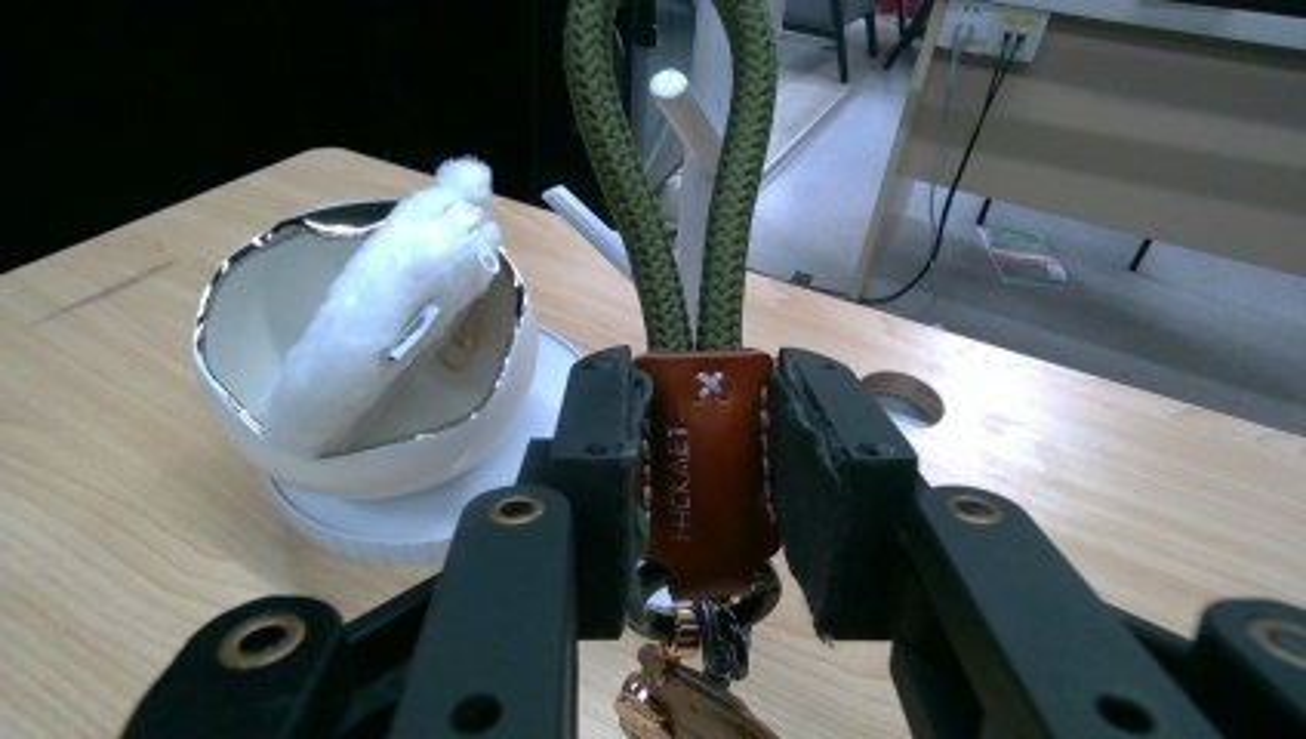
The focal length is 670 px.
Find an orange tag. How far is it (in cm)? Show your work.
Location: (713, 531)
Edge pixels: (703, 351), (712, 594)
Size in pixels = √((712 − 703)² + (594 − 351)²) = 243 px
True size ≈ 3.5 cm
Depth = focal length × true size ÷ size in pixels = 670 × 3.5 ÷ 243 = 9.7 cm
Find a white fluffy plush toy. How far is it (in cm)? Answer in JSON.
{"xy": [420, 269], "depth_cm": 22.2}
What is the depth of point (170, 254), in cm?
46.8
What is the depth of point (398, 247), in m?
0.221
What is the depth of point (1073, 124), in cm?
122.9
